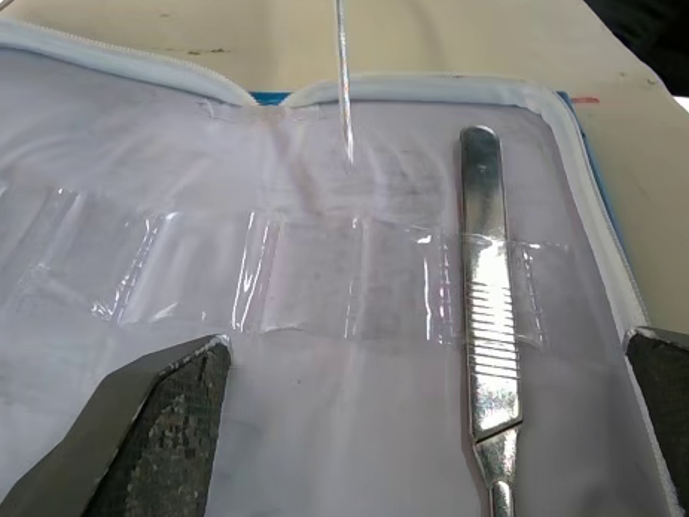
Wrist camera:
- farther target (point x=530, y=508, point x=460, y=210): point x=460, y=210
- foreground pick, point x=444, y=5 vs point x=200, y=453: point x=200, y=453
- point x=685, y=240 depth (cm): 13.8
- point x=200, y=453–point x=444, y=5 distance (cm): 23.0
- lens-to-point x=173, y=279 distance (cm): 12.2
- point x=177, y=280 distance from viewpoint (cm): 12.2
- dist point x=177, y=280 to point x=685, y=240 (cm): 11.8
